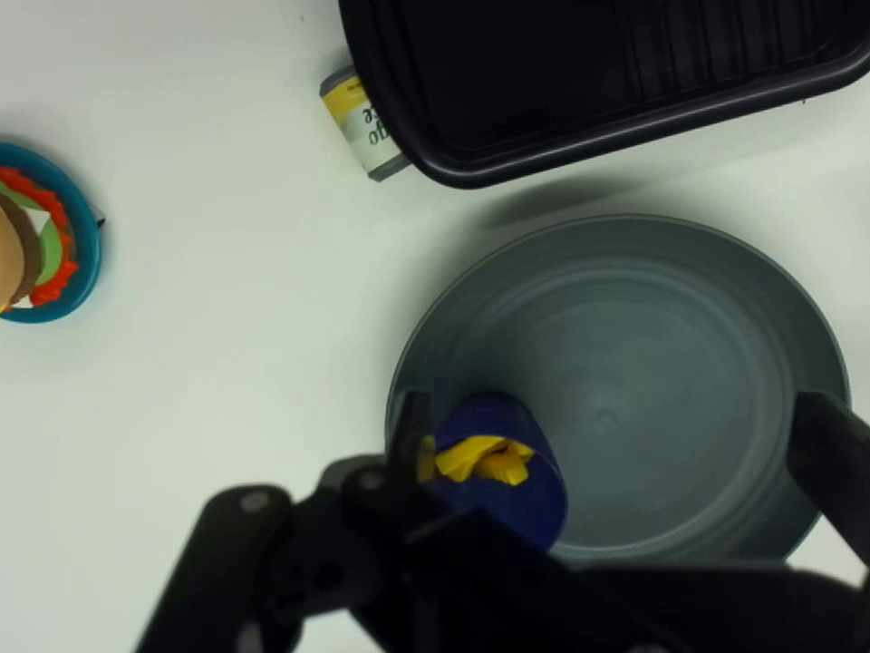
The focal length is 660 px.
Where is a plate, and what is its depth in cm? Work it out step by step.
Location: (650, 364)
Endpoints: (478, 261), (815, 523)
Apparent size = √((815 − 478)² + (523 − 261)²) = 427 px
True size ≈ 23.7 cm
Depth = focal length × true size ÷ apparent size = 660 × 23.7 ÷ 427 = 36.6 cm
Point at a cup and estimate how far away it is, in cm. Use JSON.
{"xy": [503, 416], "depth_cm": 34.4}
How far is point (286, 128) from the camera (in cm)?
34.7
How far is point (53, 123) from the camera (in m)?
0.35
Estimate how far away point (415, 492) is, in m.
0.11
